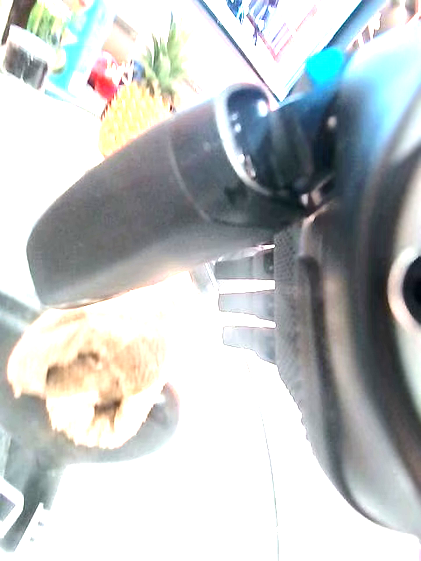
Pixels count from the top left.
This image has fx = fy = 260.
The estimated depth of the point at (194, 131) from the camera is 0.05 m.
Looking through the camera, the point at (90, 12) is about 0.44 m away.
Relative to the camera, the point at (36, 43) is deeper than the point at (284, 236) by 0.35 m.
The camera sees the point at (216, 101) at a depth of 0.05 m.
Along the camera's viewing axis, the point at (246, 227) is 0.06 m out.
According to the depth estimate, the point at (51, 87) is 0.48 m from the camera.
